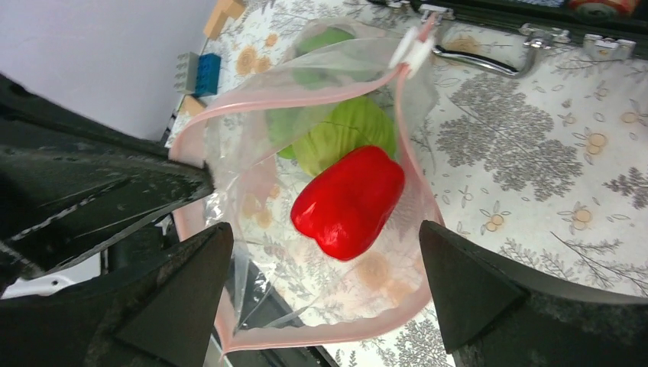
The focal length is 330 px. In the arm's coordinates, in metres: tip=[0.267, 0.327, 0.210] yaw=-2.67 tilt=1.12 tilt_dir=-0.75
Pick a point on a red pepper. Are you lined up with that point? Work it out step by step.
Red pepper: pixel (343, 206)
Spot straight below the gripper: (452, 229)
Error right in the picture ≈ -0.040 m
Error up in the picture ≈ 0.016 m
Picture right, in the arm's axes = (cos(yaw), sin(yaw)) = (cos(-2.67), sin(-2.67)) = (-0.891, -0.454)
Picture up, in the arm's axes = (-sin(yaw), cos(yaw)) = (0.454, -0.891)
Move = error right × picture right + error up × picture up = -0.040 × (-0.891, -0.454) + 0.016 × (0.454, -0.891) = (0.043, 0.004) m
Goal = tip + move = (0.267, 0.327) + (0.043, 0.004) = (0.310, 0.331) m
Distance to move = √(0.043² + 0.004²) = 0.043 m
Lined up (within 0.02 m)? 0.043 ≥ 0.02, so no
